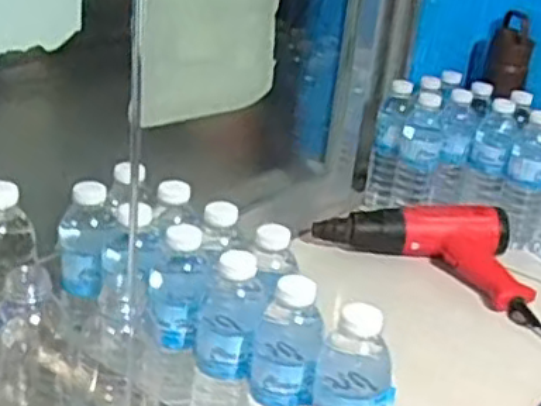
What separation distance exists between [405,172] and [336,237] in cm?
16.9

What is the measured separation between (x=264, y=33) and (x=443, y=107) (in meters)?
0.307

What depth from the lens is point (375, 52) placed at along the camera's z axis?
4.381 ft

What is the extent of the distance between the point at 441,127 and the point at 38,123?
567mm

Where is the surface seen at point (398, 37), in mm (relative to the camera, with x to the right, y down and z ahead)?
(208, -270, 1332)

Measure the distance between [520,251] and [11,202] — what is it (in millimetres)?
779

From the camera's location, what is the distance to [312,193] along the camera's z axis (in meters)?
1.255

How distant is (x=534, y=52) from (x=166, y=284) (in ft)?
2.597

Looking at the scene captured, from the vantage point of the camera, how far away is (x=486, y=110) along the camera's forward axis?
1190 mm

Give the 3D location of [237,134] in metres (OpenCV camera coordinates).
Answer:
(-0.053, -0.109, 1.310)

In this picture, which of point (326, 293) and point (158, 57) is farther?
point (326, 293)

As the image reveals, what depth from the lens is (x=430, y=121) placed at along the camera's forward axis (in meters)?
1.195

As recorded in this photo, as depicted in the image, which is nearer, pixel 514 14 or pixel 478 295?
pixel 478 295

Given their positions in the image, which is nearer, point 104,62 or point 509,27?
point 104,62

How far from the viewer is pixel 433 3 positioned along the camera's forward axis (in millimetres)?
1269

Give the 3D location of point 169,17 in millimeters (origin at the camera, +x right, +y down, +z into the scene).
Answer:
(-109, -200, 886)

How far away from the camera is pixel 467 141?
3.895 feet

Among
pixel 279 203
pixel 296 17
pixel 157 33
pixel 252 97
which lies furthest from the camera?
pixel 296 17

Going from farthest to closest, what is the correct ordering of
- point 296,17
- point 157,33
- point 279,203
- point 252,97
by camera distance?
point 296,17
point 279,203
point 252,97
point 157,33

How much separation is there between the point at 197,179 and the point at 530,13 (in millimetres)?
598

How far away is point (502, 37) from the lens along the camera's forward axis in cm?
129.1

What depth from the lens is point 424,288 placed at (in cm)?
107.0

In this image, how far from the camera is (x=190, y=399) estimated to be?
0.738 metres
